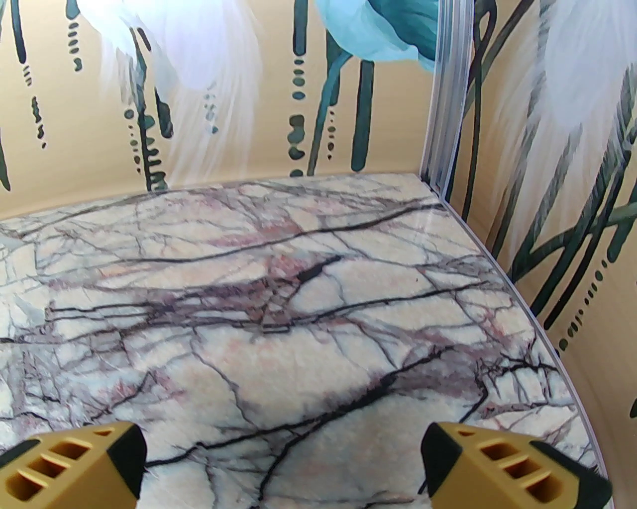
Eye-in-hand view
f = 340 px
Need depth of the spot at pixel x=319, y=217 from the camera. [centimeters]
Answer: 34.4 centimeters.
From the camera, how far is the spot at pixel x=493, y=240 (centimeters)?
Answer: 36.2 centimeters.
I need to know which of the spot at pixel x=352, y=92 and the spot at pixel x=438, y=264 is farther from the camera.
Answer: The spot at pixel x=352, y=92.
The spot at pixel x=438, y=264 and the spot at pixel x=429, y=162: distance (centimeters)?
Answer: 23.3 centimeters.
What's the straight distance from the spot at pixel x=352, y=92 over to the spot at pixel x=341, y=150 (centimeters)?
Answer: 8.6 centimeters.
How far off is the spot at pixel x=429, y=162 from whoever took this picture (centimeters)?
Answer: 45.2 centimeters.
